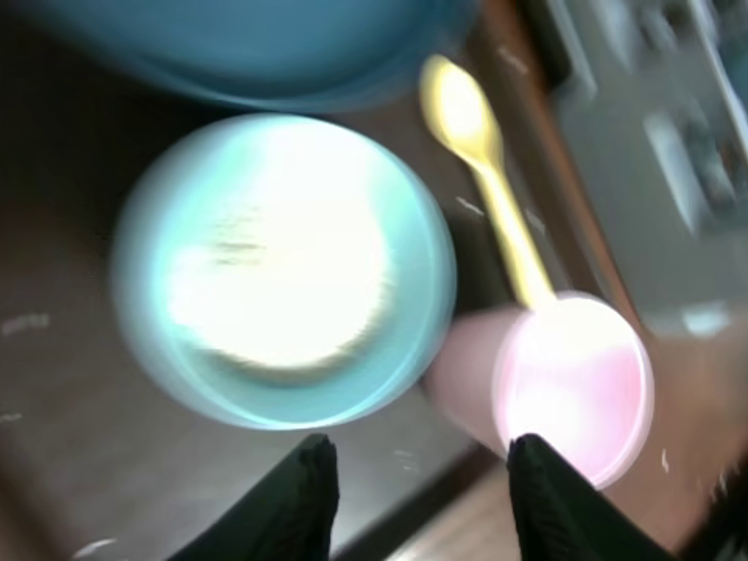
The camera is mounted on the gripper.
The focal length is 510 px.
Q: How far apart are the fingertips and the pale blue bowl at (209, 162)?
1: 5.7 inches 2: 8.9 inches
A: 1: 5.7 inches
